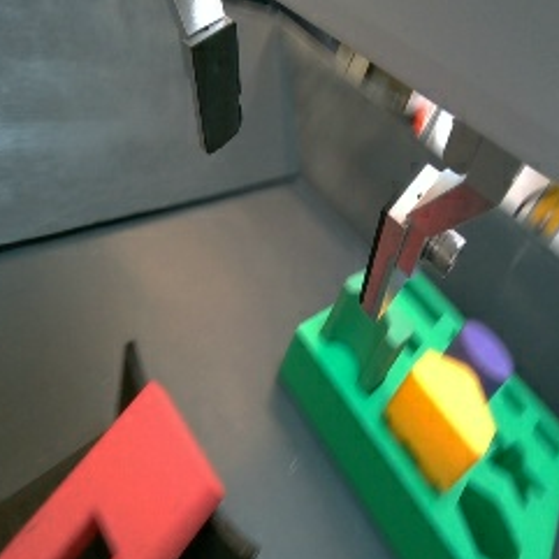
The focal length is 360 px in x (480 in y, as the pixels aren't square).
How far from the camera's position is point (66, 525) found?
18.1 cm

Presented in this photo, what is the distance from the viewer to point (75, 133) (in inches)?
14.18

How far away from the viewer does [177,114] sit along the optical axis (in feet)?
1.481

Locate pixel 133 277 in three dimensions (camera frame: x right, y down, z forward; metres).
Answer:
(-0.145, -0.002, 0.357)

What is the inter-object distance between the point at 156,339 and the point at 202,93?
22.2 centimetres

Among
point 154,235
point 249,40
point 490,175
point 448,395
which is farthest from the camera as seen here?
point 249,40

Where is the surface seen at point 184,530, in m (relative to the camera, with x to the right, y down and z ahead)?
(-0.047, 0.093, 0.179)

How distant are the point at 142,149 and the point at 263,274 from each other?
178mm

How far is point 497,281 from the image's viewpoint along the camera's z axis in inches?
18.84

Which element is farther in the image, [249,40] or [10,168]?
[249,40]

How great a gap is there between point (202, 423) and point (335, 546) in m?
0.126

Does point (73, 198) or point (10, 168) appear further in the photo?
point (73, 198)

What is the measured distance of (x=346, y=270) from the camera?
51.6cm

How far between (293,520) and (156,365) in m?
0.147

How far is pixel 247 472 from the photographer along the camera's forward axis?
0.941 feet

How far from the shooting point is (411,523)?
0.278 m

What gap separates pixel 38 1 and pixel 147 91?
0.384 feet

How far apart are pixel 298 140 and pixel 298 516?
0.464 m

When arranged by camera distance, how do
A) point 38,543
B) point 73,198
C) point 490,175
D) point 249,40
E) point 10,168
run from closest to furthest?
point 490,175 < point 38,543 < point 10,168 < point 73,198 < point 249,40

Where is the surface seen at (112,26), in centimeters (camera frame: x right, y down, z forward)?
(-18.7, -21.3, 39.7)

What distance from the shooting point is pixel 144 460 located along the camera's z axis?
0.188m

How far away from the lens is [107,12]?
0.394m

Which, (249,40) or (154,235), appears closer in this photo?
(154,235)
